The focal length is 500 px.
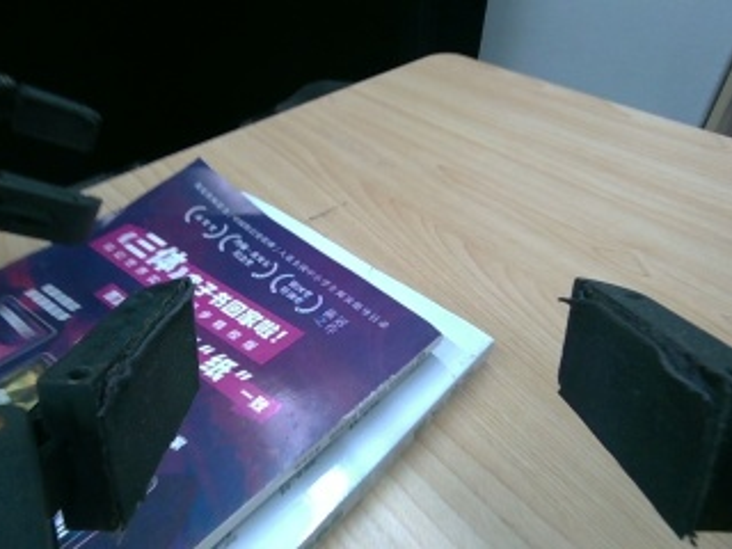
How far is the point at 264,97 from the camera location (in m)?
1.508

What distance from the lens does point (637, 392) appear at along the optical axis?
7.8 centimetres

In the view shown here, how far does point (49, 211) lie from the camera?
0.640ft

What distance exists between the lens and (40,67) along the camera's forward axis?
1.038 metres

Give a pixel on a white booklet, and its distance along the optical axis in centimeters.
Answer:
(392, 431), 19.3 centimeters

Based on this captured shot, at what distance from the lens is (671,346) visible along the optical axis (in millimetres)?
73

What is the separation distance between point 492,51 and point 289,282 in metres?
1.698

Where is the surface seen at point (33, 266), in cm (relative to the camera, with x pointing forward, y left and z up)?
(24.2, 17.0, 0.4)

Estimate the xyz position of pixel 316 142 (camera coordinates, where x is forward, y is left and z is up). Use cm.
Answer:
(39.9, 4.0, 10.6)

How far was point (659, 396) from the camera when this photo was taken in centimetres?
7.3

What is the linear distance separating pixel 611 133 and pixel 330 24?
52.86 inches

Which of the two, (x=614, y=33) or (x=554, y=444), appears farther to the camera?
(x=614, y=33)

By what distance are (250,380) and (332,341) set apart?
0.120 ft

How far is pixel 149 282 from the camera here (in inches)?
9.21

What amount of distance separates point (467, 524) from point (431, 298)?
0.381ft

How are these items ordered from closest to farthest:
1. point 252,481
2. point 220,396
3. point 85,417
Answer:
point 85,417
point 252,481
point 220,396

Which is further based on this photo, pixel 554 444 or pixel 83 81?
pixel 83 81

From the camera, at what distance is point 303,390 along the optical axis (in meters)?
0.188
